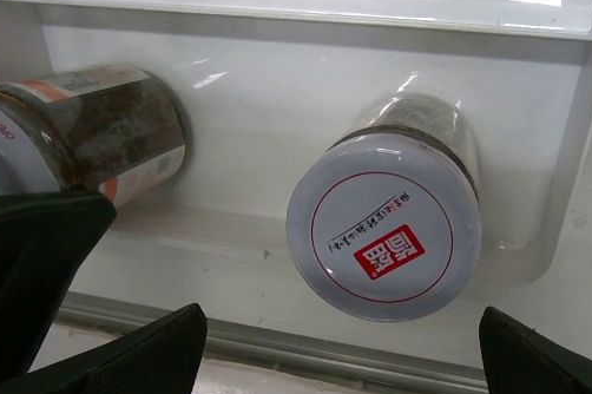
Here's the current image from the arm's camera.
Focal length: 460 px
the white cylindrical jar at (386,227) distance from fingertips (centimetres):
3.3
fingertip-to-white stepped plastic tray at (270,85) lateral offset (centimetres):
left: 3.8
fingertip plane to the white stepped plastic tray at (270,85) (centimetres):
12.6
